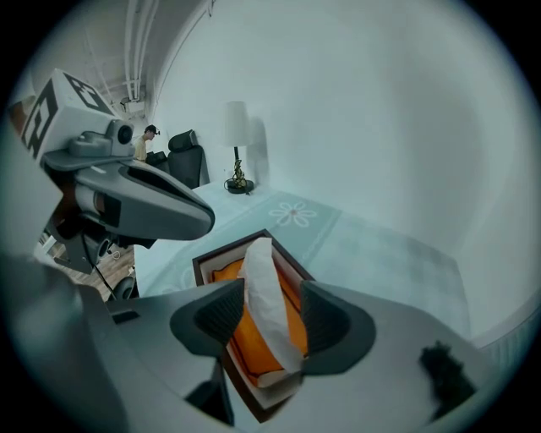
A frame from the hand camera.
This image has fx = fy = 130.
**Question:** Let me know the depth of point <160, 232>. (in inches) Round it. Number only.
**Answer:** 3

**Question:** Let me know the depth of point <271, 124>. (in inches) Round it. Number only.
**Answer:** 18

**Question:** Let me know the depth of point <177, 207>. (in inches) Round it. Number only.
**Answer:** 3

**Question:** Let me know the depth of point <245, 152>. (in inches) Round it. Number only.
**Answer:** 25

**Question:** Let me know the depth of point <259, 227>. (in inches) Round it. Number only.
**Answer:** 15

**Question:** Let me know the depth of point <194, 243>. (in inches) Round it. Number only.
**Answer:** 13

